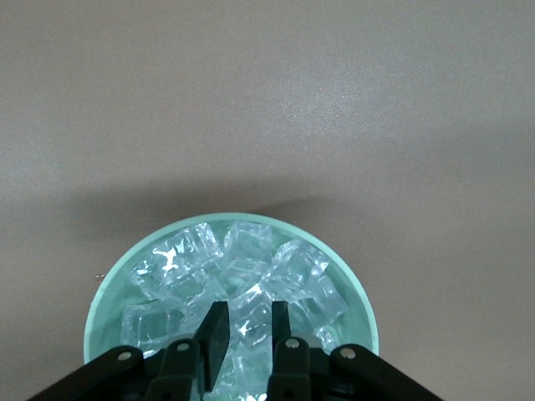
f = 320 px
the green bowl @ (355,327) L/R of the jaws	Right
